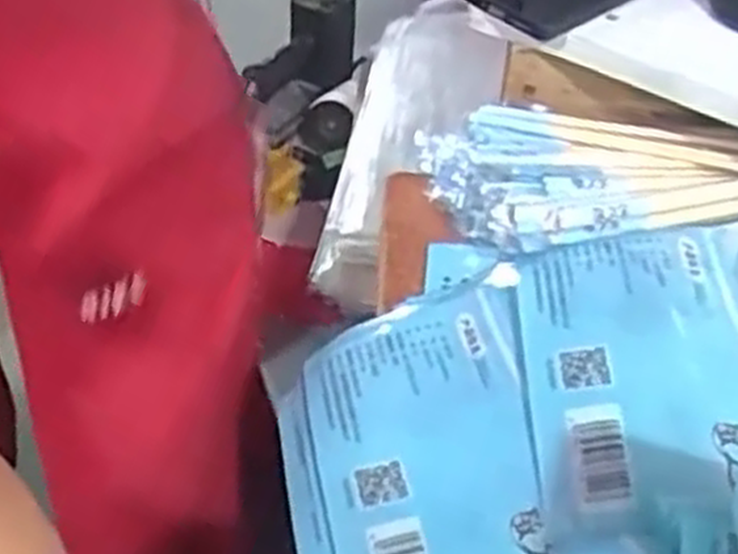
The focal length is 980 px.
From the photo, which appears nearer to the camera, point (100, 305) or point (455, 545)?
point (455, 545)

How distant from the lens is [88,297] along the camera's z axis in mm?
673

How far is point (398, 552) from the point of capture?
459 millimetres

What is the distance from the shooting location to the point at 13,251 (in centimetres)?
64.7

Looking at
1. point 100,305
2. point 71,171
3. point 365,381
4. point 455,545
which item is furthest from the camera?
point 100,305

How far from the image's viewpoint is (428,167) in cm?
65.3

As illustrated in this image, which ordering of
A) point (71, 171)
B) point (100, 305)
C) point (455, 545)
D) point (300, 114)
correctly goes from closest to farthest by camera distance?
point (455, 545) < point (71, 171) < point (100, 305) < point (300, 114)

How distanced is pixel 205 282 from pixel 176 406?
10.4cm

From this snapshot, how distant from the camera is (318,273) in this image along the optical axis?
3.047 feet

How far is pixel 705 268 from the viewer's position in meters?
0.55

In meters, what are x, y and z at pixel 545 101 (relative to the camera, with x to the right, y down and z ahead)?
(0.116, -0.115, 0.644)

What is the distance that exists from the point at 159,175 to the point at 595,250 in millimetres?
274

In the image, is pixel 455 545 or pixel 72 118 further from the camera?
pixel 72 118

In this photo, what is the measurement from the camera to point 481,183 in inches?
24.28

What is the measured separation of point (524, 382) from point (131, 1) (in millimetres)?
313

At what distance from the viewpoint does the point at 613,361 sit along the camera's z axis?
19.65 inches

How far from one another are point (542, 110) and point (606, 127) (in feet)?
0.14

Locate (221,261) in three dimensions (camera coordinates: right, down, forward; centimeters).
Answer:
(-10.3, -1.1, 68.4)

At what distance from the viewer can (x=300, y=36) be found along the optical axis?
117.2 centimetres

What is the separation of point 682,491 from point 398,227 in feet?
0.90

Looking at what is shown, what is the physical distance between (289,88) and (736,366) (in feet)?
2.72

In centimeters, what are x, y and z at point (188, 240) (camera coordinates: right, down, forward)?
(-12.2, -2.4, 66.3)

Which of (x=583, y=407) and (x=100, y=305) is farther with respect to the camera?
(x=100, y=305)
